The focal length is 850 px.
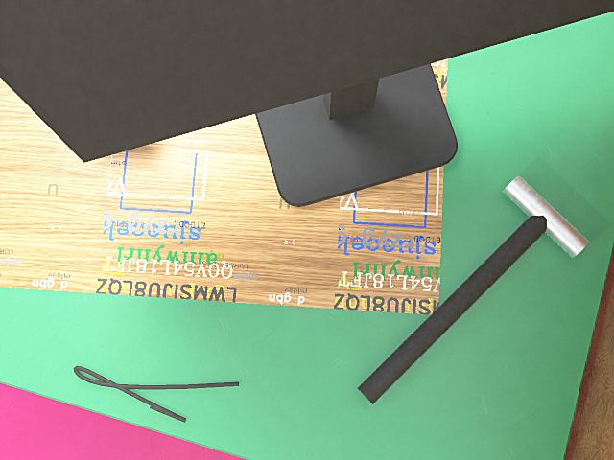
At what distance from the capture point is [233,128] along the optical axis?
1.019m

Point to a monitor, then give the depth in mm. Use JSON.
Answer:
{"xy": [260, 64], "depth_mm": 764}

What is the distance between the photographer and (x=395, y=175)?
3.264 feet

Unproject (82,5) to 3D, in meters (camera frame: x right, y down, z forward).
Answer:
(-0.152, -0.153, 0.578)

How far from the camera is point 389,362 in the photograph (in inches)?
37.03

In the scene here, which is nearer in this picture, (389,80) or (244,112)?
(244,112)

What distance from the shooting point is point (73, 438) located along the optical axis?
1.720 metres

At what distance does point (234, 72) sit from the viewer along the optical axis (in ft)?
2.505

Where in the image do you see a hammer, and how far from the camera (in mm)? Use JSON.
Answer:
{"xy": [479, 282], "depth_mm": 954}

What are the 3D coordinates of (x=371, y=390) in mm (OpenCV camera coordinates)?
(71, 176, 932)

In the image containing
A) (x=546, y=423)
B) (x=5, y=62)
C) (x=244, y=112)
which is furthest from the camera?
(x=546, y=423)

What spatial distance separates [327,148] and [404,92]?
115 millimetres

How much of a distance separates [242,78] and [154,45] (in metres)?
0.129

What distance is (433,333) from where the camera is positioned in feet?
3.097

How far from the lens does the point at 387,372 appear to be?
936 millimetres

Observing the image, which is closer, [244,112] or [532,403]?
[244,112]

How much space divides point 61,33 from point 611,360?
654 mm

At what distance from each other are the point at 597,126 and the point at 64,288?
0.656 metres

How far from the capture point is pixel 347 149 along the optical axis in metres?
1.002
